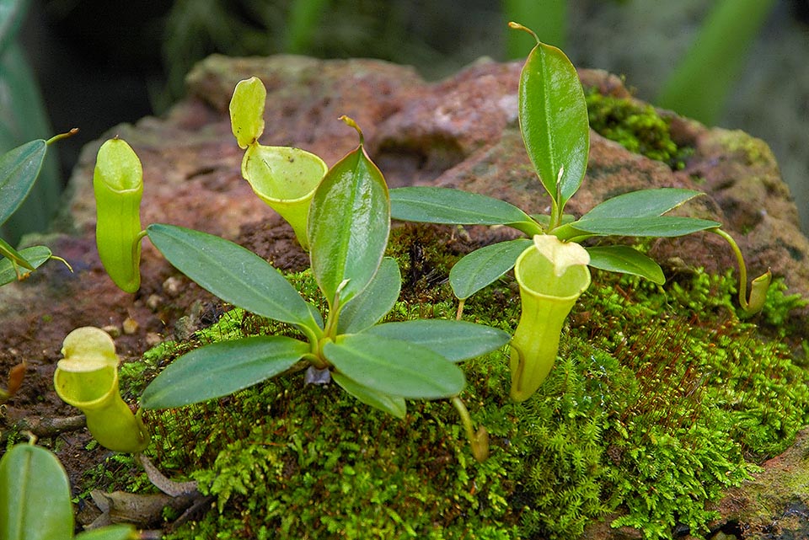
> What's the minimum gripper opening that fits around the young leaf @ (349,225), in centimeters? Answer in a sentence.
Side to side, the width of the young leaf @ (349,225) is about 3.6 centimeters.
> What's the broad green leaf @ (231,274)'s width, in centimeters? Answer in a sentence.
To fit around the broad green leaf @ (231,274), the fingers should spread 2.4 centimeters.
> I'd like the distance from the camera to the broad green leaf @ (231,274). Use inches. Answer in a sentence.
Seen from the camera, the broad green leaf @ (231,274) lies at a depth of 19.5 inches.
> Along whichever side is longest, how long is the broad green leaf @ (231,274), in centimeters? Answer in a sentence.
The span of the broad green leaf @ (231,274) along its longest direction is 8.6 centimeters.
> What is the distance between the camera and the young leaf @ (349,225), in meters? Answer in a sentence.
Looking through the camera, the young leaf @ (349,225) is about 0.497 meters away.
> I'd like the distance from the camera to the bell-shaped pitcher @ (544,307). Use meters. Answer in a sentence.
The bell-shaped pitcher @ (544,307) lies at roughly 0.482 meters from the camera.
